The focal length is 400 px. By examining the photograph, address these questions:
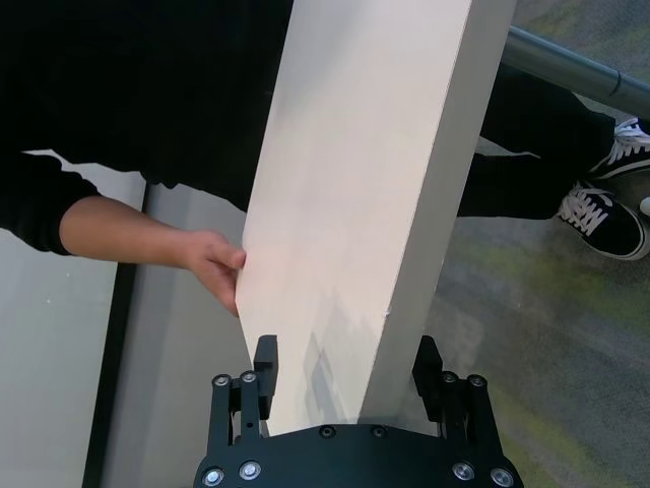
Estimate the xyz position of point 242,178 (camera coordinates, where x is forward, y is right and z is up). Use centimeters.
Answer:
(59.9, -11.7, 10.5)

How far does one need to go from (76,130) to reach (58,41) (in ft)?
0.346

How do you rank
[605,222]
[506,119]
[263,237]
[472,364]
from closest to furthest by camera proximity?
[263,237]
[506,119]
[605,222]
[472,364]

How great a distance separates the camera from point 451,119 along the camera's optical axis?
12.1 centimetres

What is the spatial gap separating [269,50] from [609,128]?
2.160 feet

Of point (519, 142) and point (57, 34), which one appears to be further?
point (519, 142)

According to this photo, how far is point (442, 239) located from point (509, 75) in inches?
25.45

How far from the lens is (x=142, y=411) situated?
1.348 metres

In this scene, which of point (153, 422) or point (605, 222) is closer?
point (605, 222)

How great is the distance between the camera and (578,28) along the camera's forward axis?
3.353ft

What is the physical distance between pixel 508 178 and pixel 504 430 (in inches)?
25.50

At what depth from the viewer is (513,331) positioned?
1043mm

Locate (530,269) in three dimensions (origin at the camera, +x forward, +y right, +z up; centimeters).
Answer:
(102.6, 54.5, -5.6)

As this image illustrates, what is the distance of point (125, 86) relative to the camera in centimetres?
47.8

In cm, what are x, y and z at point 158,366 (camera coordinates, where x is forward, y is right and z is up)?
(133.5, -54.3, -39.8)

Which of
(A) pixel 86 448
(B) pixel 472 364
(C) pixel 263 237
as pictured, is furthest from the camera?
(A) pixel 86 448

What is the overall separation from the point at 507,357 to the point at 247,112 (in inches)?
35.86

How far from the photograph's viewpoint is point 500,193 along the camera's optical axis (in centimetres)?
80.8

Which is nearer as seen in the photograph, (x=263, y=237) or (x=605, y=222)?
(x=263, y=237)

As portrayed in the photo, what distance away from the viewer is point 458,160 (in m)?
0.125

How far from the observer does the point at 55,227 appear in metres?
0.514

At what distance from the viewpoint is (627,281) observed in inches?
31.41

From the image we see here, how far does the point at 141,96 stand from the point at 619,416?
39.13 inches
